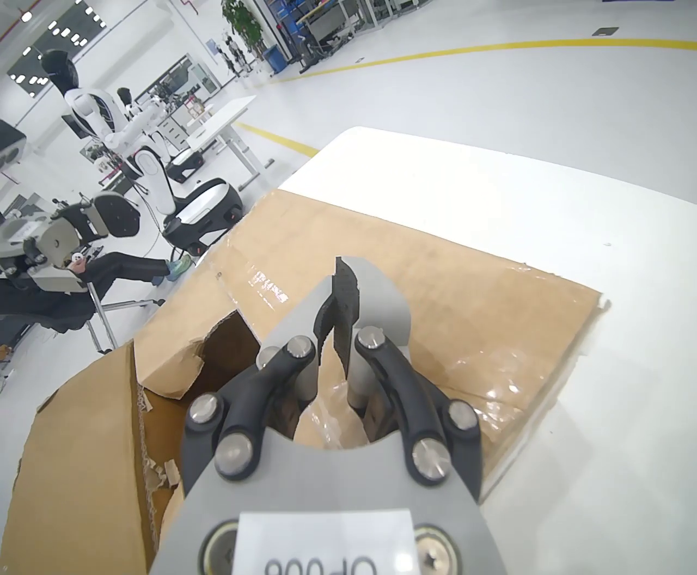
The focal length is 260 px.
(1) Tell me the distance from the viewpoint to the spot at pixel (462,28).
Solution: Estimated at 2274 millimetres.
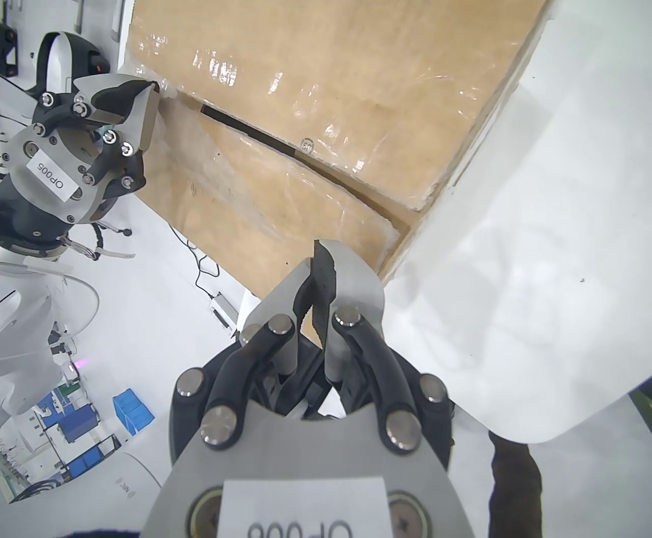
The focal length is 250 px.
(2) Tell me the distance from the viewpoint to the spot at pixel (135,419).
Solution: Estimated at 2651 millimetres.
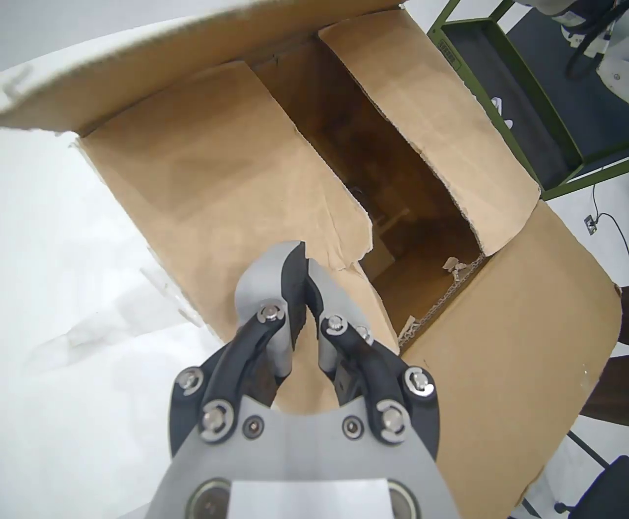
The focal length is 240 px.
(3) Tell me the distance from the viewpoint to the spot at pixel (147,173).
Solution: Estimated at 132 millimetres.
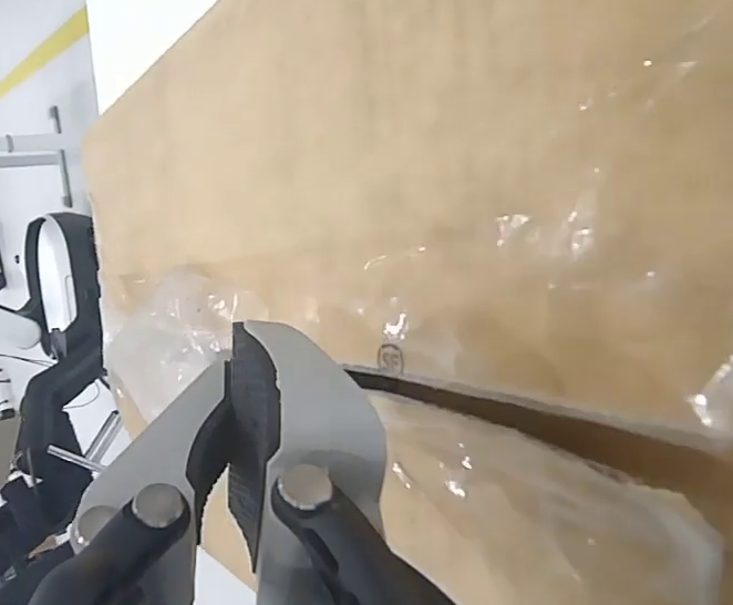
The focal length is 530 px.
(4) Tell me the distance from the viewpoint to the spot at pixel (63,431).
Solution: Estimated at 1833 millimetres.
